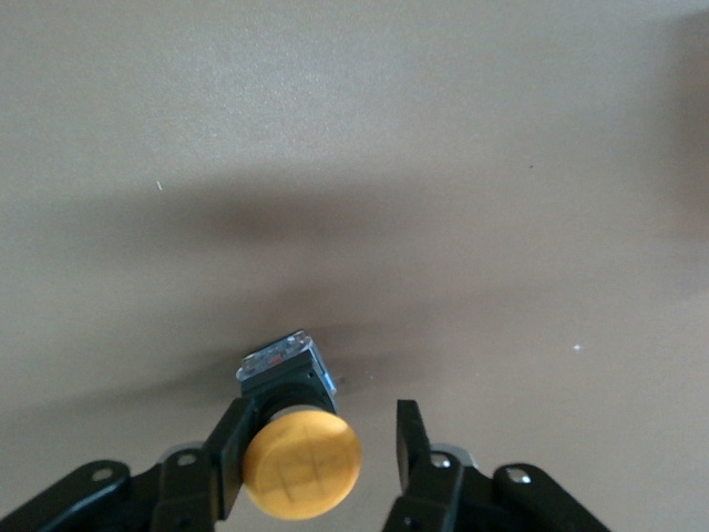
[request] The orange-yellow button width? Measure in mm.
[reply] 36
